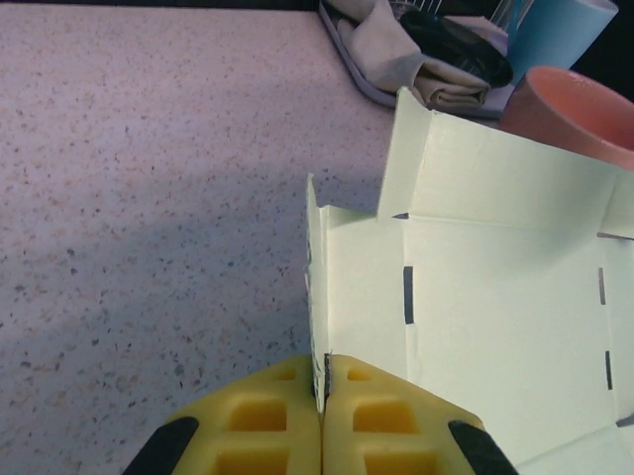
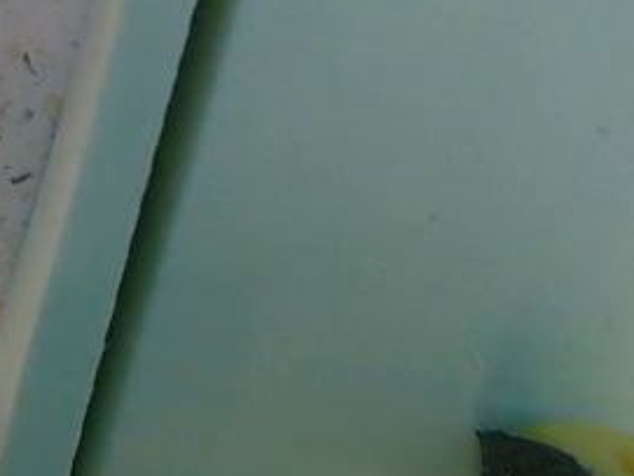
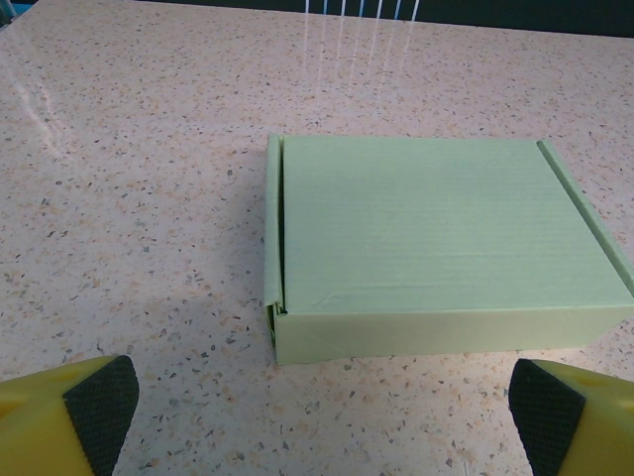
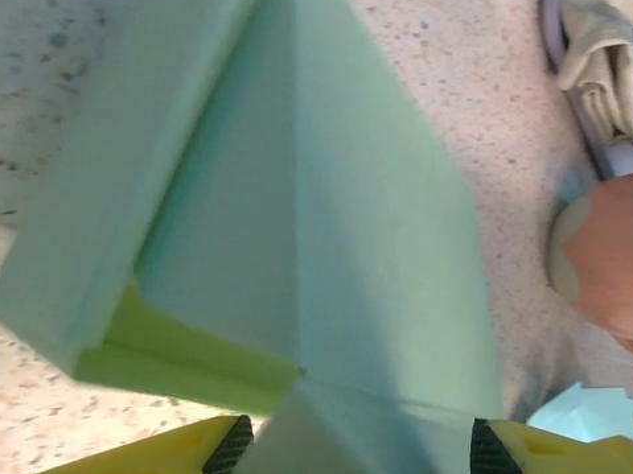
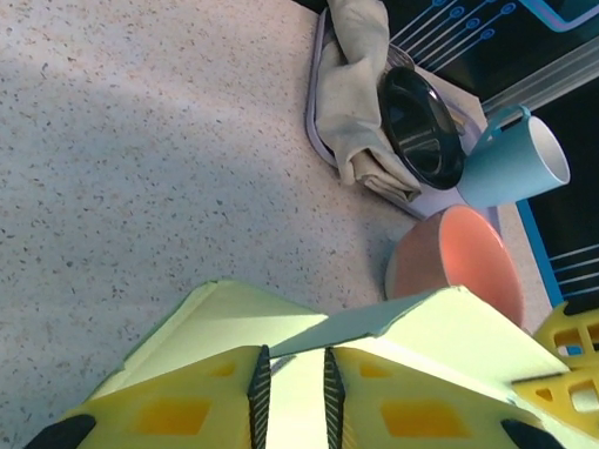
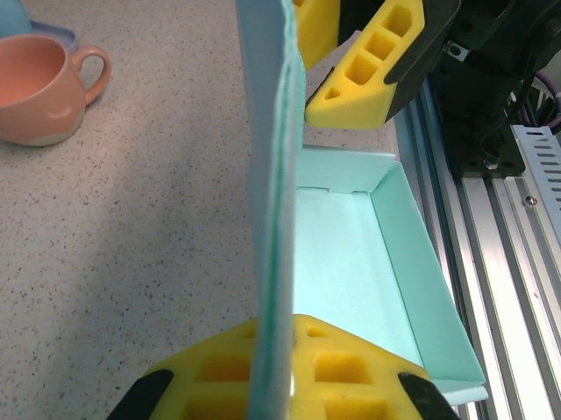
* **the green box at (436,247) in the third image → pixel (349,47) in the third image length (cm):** 26.1
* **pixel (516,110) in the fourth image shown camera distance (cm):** 31.7
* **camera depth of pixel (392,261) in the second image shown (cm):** 10.7
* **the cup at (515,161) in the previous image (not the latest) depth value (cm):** 49.3
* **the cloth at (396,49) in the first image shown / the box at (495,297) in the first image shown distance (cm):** 28.6
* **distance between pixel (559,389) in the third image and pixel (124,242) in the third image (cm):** 19.6
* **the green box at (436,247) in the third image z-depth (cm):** 16.1
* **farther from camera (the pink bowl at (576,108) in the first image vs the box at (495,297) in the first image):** pink bowl
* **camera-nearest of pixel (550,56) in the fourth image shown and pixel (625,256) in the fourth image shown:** pixel (625,256) in the fourth image shown
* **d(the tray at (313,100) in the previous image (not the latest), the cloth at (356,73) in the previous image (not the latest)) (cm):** 4.6
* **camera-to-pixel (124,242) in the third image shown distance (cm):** 20.1
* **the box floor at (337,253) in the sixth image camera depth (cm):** 24.0
